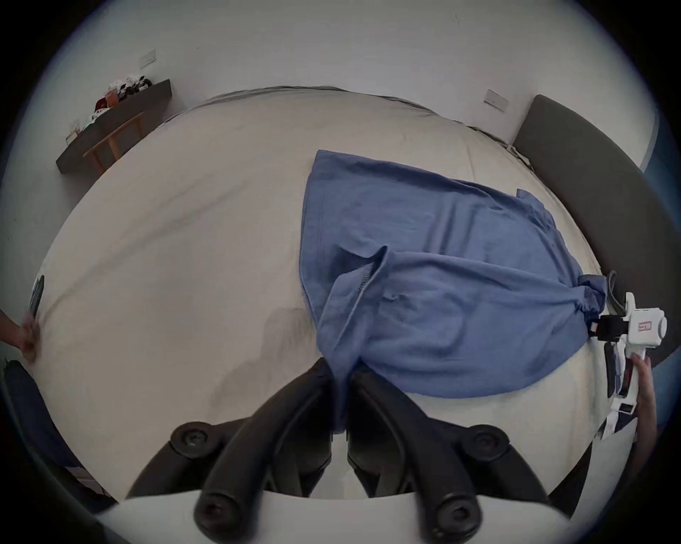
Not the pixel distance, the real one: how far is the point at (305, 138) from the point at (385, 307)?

Around 37.9 cm, point to point.

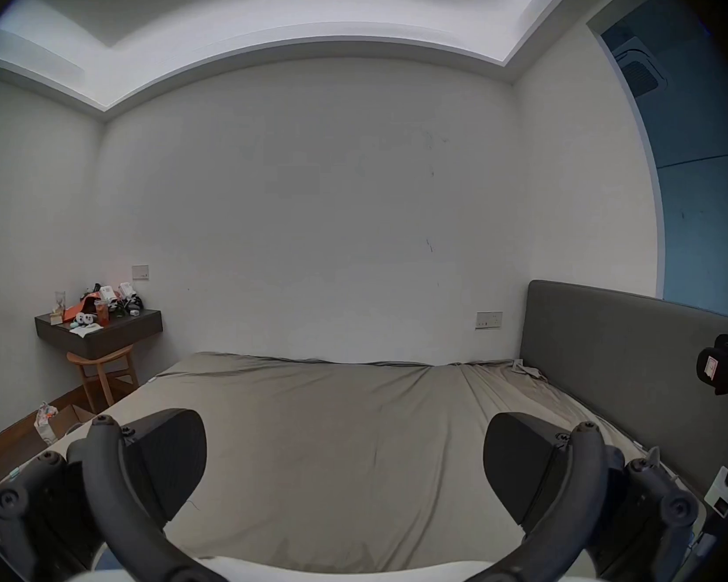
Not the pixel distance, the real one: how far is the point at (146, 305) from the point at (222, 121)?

Around 127.3 cm, point to point.

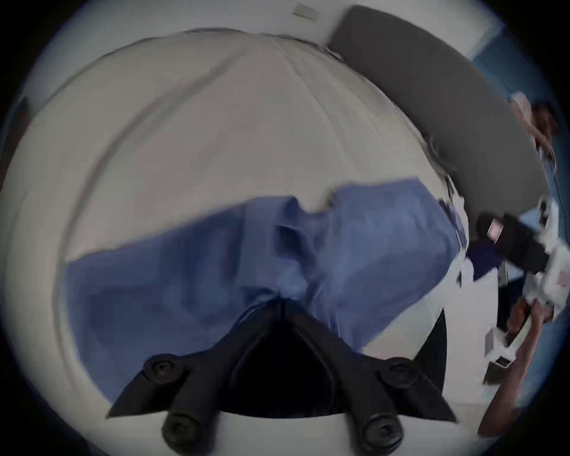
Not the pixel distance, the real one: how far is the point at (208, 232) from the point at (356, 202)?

Around 16.6 cm, point to point.

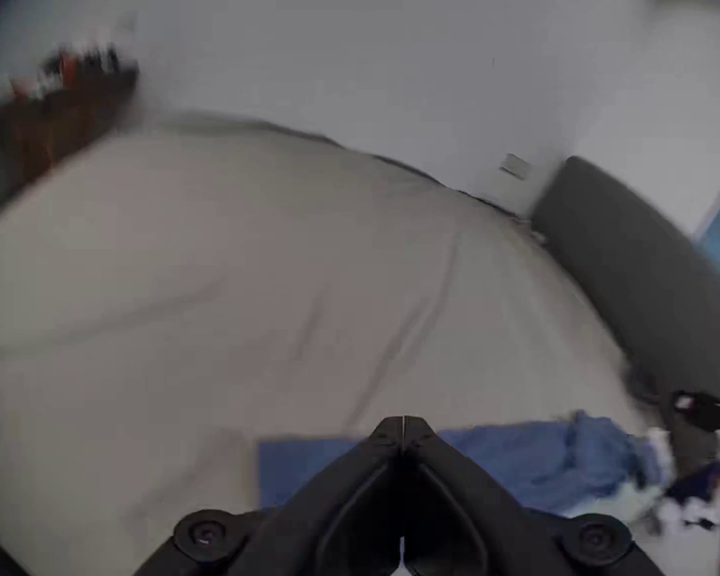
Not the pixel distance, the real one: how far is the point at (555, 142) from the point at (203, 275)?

Around 162.2 cm, point to point.

